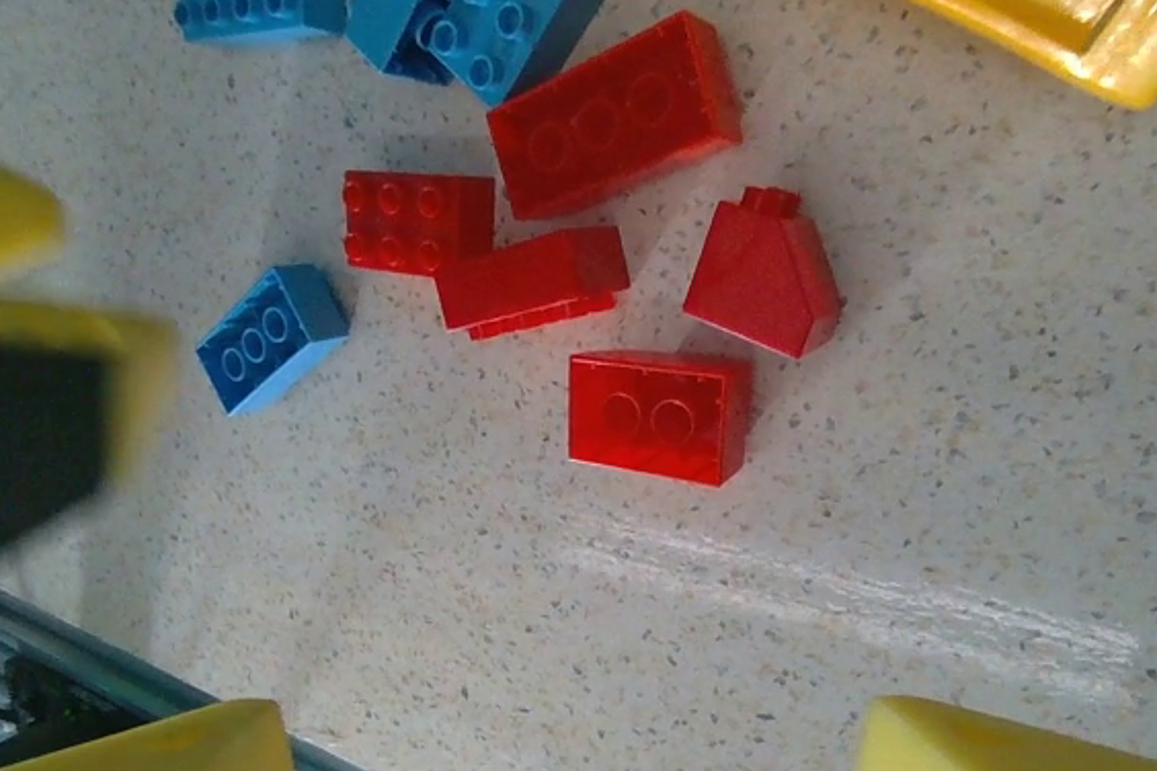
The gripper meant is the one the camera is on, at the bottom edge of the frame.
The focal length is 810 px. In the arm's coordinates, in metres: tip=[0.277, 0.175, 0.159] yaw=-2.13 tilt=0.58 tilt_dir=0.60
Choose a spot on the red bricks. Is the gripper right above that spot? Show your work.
Red bricks: pixel (526, 277)
Going straight down, the gripper lands at: (852, 449)
Error right in the picture ≈ -0.084 m
Error up in the picture ≈ 0.047 m
Picture right, in the arm's axes = (cos(yaw), sin(yaw)) = (cos(-2.13), sin(-2.13)) = (-0.531, -0.848)
Picture up, in the arm's axes = (-sin(yaw), cos(yaw)) = (0.848, -0.531)
Move = error right * picture right + error up * picture up = -0.084 * (-0.531, -0.848) + 0.047 * (0.848, -0.531) = (0.084, 0.046) m
Goal = tip + move = (0.277, 0.175) + (0.084, 0.046) = (0.361, 0.221) m
Distance to move = sqrt(0.084^2 + 0.046^2) = 0.096 m
Lined up (within 0.02 m)? 0.096 >= 0.02, so no
